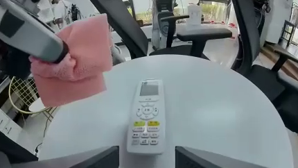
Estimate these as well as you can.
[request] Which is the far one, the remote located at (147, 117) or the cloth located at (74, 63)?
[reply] The remote
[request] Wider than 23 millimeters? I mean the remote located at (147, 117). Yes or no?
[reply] Yes
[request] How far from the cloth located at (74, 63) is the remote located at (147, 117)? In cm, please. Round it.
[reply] 12 centimeters
